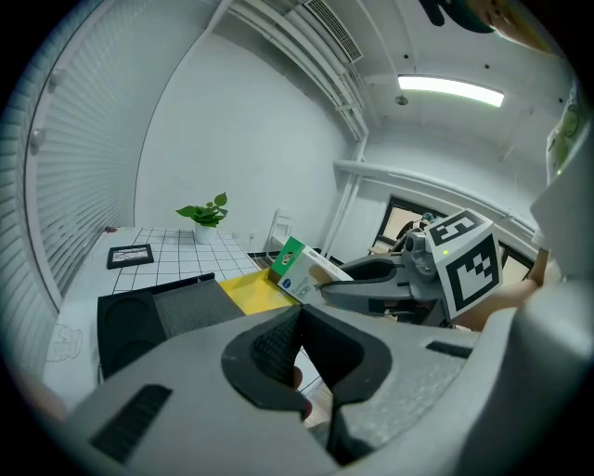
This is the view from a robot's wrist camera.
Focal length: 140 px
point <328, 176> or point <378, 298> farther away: point <328, 176>
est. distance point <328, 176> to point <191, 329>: 289.6 centimetres
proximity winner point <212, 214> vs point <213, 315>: point <213, 315>
